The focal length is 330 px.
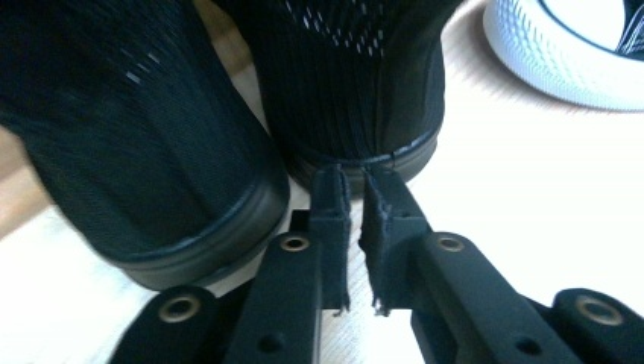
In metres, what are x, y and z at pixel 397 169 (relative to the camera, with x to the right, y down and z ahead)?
(0.034, -0.006, 0.150)

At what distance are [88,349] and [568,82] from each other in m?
0.270

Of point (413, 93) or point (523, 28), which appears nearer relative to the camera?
point (413, 93)

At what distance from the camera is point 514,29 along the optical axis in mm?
171

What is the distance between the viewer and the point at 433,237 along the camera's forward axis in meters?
0.077

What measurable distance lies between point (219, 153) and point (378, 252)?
0.229 feet

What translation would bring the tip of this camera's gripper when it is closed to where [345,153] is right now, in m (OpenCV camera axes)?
(0.000, -0.020, 0.029)

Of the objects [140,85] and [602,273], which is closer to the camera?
[140,85]

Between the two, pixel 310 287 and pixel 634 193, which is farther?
pixel 634 193

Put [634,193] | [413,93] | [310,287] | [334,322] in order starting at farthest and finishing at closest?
[634,193] > [334,322] > [413,93] > [310,287]

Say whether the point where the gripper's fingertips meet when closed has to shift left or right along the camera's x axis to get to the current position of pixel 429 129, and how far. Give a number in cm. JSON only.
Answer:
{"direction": "right", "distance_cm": 3.8}

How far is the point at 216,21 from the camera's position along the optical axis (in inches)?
8.16

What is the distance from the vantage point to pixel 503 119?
0.615 feet

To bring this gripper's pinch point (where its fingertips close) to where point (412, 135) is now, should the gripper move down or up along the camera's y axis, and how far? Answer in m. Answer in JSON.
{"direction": "up", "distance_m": 0.028}

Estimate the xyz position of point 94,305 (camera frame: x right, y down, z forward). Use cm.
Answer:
(-10.7, 5.8, 15.4)

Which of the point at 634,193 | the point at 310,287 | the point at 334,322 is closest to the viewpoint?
the point at 310,287

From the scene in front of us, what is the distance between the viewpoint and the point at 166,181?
0.365ft

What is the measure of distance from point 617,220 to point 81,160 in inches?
9.35

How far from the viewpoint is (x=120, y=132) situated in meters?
0.100

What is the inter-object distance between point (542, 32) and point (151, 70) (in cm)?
17.9

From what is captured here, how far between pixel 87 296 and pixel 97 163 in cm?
9.1

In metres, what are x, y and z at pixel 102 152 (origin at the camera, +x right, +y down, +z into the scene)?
(-0.068, -0.009, 0.101)

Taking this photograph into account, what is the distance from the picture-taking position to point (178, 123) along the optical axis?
10.7 centimetres

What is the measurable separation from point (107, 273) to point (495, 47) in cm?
23.6

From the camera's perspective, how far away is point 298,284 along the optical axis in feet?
0.204

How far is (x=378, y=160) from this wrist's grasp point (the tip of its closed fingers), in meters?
0.038

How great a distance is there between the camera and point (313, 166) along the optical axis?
0.149 meters
